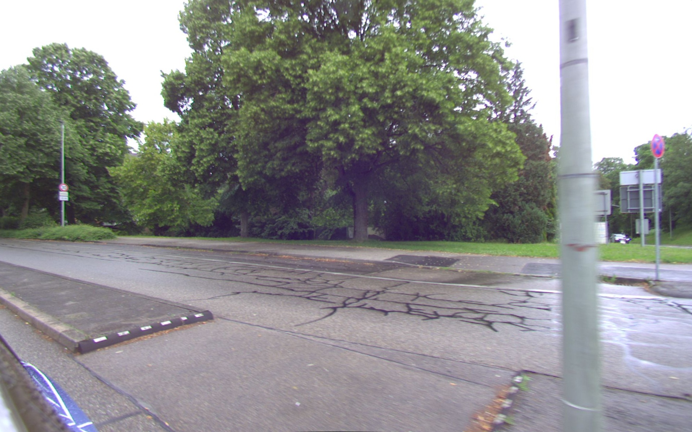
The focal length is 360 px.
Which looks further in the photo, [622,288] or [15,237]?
[15,237]

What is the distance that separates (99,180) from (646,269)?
138ft

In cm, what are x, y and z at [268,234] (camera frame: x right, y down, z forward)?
(-696, 184, 3464)

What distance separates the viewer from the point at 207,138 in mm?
19372

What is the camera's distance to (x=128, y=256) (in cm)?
1526

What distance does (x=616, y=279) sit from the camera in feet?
30.2

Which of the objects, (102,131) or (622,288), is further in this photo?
(102,131)

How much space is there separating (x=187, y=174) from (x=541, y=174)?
2265 centimetres

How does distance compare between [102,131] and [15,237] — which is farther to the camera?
[102,131]

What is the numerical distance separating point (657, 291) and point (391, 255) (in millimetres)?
8407

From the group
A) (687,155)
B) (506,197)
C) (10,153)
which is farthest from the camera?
(687,155)

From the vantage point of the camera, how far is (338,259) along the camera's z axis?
45.7 ft

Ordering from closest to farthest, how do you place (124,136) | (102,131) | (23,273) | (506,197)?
(23,273)
(506,197)
(102,131)
(124,136)

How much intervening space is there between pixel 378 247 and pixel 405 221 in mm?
11586

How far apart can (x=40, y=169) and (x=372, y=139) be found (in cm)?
3133

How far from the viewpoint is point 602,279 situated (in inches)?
368

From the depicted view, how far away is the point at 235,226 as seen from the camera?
39.1m

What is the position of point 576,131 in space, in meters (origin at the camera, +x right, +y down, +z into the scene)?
(1.20, -0.41, 1.82)

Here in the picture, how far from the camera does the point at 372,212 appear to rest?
2402 cm

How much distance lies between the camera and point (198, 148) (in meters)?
20.0

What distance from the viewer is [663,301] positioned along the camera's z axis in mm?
8621

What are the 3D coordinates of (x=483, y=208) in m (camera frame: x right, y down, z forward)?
(5.87, -0.24, 14.82)

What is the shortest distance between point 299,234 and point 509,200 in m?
18.6
